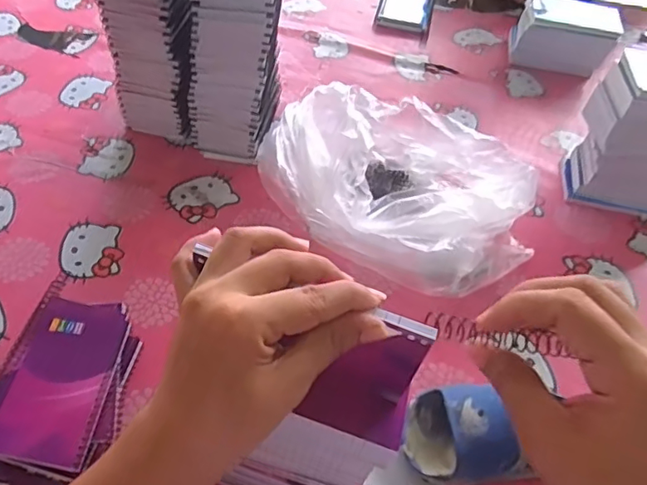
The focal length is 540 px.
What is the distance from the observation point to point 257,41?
1.918ft

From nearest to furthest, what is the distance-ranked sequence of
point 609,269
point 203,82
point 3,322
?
point 3,322, point 203,82, point 609,269

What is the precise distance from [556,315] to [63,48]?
88.8 cm

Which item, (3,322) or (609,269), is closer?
(3,322)

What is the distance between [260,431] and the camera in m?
0.242

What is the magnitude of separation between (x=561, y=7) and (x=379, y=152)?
1.497 ft

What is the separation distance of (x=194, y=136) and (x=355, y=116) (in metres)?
0.233

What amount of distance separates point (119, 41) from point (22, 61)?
1.019 feet

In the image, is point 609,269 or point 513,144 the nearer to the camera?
point 609,269

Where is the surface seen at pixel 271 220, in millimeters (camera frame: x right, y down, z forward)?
(-68, -29, 677)

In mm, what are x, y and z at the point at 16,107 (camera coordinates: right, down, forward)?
(-463, -204, 751)

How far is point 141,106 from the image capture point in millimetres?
704

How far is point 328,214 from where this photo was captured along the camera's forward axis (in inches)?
23.89

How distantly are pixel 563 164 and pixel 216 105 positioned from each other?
497mm

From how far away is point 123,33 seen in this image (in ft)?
2.052

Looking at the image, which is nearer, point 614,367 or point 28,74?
point 614,367

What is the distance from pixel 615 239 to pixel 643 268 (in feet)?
0.149

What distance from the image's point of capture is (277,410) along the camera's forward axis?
0.804ft

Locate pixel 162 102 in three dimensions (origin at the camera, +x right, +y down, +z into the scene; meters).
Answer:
(-0.217, -0.188, 0.692)

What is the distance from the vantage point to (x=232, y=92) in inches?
25.45

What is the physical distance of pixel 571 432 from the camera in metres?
0.242

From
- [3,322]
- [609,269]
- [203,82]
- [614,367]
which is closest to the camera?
[614,367]

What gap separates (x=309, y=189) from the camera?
63.9 cm
